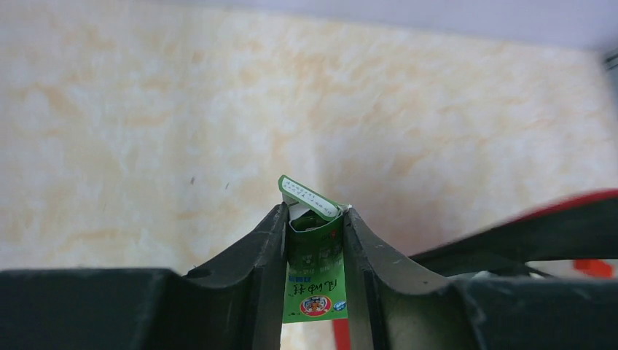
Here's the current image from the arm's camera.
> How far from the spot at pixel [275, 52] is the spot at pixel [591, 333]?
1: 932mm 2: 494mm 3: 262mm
2
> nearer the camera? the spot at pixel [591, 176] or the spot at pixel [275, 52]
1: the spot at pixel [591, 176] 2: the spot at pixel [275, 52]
2
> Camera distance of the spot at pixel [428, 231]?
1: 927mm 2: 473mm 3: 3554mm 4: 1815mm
2
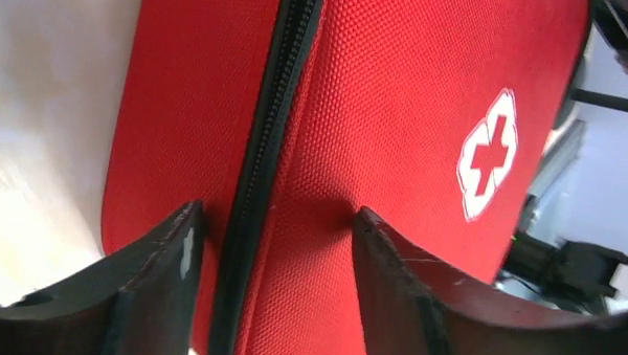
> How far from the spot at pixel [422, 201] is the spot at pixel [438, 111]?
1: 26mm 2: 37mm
2
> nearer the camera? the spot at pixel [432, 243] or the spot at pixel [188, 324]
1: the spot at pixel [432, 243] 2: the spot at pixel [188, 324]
2
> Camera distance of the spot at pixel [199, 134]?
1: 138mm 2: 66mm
1
